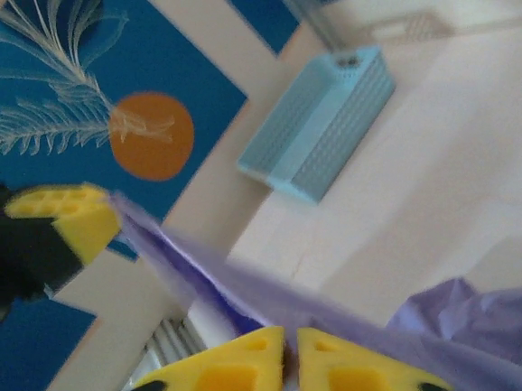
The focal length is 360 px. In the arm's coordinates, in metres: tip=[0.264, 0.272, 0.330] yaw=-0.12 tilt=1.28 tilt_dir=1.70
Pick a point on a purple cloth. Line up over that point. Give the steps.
Purple cloth: at (502, 345)
Going straight down, the gripper lands: below the picture
Offset right in the picture ≈ 0.013 m
Offset up in the picture ≈ 0.079 m
Picture right, in the arm's axes = (cos(yaw), sin(yaw)) = (cos(-0.12), sin(-0.12)) = (0.993, -0.120)
Picture up, in the arm's axes = (-sin(yaw), cos(yaw)) = (0.120, 0.993)
Move = offset right × picture right + offset up × picture up = 0.013 × (0.993, -0.120) + 0.079 × (0.120, 0.993) = (0.022, 0.077) m
Goal = tip + move = (0.264, 0.272) + (0.022, 0.077) = (0.286, 0.349) m
Length of the move = √(0.022² + 0.077²) = 0.080 m
Lined up before the move (within 0.02 m)? 0.080 ≥ 0.02, so no
